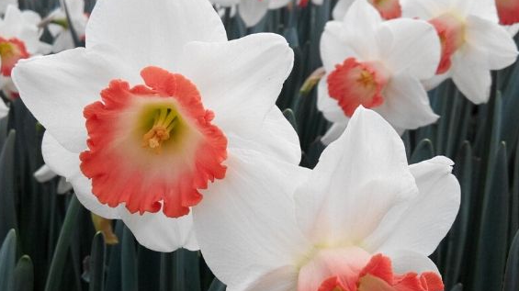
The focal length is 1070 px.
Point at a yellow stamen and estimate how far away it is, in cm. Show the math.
Pixel: (160, 128)
Edge pixels: (149, 148), (172, 109)
Size in pixels = sqrt((172 - 149)^2 + (148 - 109)^2) = 45 px
Real size: about 1.3 cm
Distance = focal length * real size / size in pixels = 1070 * 1.3 / 45 = 30.9 cm
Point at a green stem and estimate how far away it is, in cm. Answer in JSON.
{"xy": [54, 281], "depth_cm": 45.3}
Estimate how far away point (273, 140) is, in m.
0.312
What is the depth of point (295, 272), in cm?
30.9
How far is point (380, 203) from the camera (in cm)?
30.2
